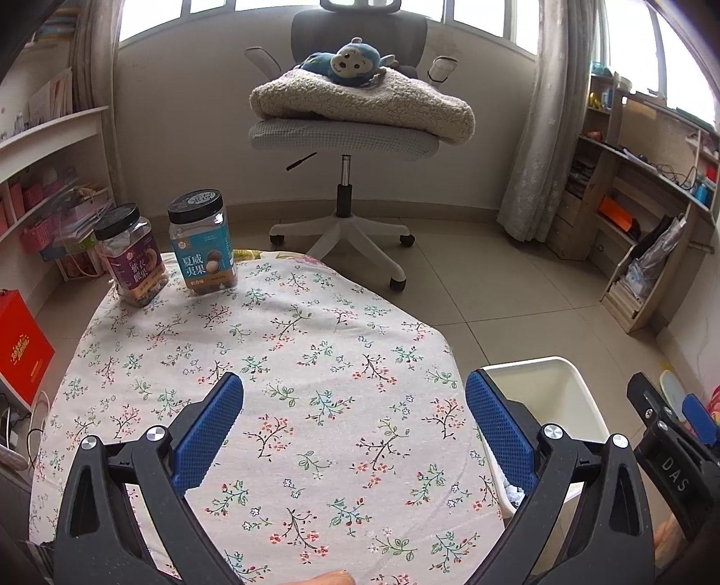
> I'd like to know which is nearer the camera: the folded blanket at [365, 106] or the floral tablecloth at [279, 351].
Closer: the floral tablecloth
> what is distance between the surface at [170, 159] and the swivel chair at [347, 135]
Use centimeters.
The distance is about 97.7 centimeters.
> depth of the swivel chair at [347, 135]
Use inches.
I'd say 21.3 inches.
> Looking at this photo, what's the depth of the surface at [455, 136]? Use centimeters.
I'd estimate 55.7 centimeters.
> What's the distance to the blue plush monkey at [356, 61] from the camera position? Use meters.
About 0.479 meters.
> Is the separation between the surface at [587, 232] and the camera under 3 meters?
yep
